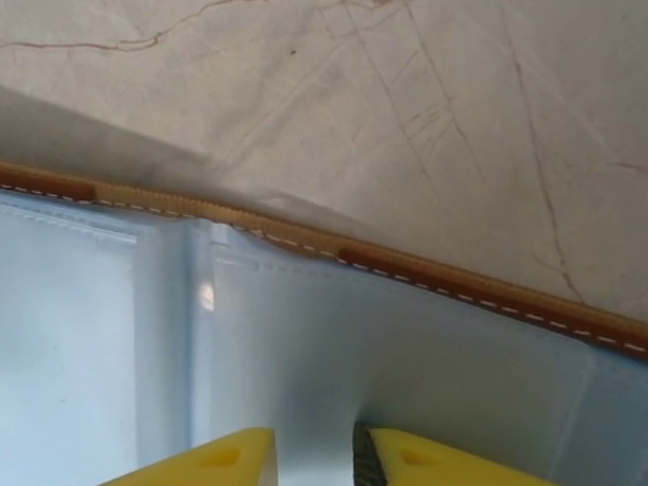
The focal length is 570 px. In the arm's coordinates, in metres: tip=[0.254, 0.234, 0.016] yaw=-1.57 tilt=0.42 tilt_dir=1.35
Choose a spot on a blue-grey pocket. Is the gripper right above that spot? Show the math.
Blue-grey pocket: pixel (334, 356)
Spot straight below the gripper: (327, 445)
Gap right in the image ≈ 0.001 m
Gap up in the image ≈ 0.017 m
Image right, in the arm's axes = (cos(yaw), sin(yaw)) = (cos(-1.57), sin(-1.57)) = (0.001, -1.000)
Image up, in the arm's axes = (-sin(yaw), cos(yaw)) = (1.000, 0.001)
Move = gap right × image right + gap up × image up = 0.001 × (0.001, -1.000) + 0.017 × (1.000, 0.001) = (0.017, -0.001) m
Goal = tip + move = (0.254, 0.234) + (0.017, -0.001) = (0.271, 0.233) m
Length of the move = √(0.017² + (-0.001)²) = 0.017 m
Lined up (within 0.02 m)? 0.017 < 0.02, so yes
